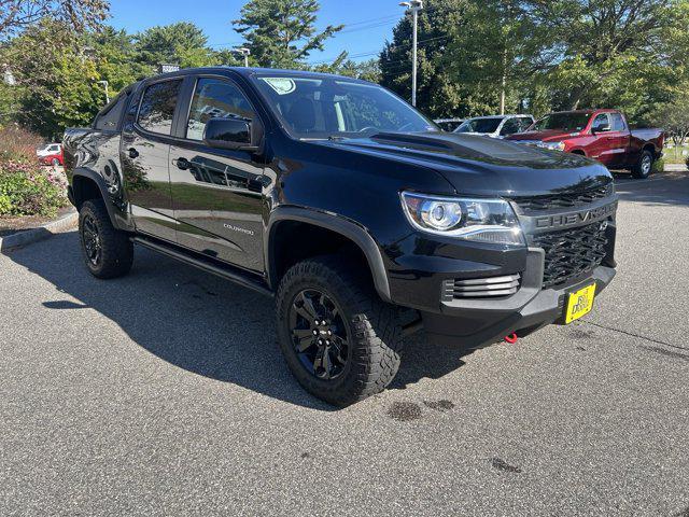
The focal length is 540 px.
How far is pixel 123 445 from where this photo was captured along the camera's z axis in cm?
261

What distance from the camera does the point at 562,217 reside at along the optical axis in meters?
2.60

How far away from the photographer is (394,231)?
2.45 metres

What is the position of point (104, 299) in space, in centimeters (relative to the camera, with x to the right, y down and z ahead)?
(-212, 37, 474)

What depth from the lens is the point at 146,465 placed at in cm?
245

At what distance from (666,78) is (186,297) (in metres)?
16.9

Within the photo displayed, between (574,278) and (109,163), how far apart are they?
397cm

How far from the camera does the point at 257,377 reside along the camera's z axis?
3275 mm

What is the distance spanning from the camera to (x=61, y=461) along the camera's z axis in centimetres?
249

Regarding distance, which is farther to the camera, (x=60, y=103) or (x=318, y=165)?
(x=60, y=103)

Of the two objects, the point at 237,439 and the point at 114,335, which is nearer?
the point at 237,439

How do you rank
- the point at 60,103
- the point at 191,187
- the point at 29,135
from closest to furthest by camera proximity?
the point at 191,187, the point at 60,103, the point at 29,135

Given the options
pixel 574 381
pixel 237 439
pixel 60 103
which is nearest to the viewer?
pixel 237 439

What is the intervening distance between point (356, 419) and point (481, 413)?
0.67 m

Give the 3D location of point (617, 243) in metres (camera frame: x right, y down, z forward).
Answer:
(3.34, -0.18, 6.56)

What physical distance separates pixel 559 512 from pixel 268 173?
2.19m

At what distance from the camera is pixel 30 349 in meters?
3.74

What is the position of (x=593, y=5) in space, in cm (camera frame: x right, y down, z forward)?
(738, -748, 1588)

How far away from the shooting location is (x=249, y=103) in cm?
336

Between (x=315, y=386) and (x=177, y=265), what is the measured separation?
339 centimetres

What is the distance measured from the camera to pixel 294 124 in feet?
10.6

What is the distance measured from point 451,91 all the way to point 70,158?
29.4 metres

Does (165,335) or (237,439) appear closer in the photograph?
(237,439)
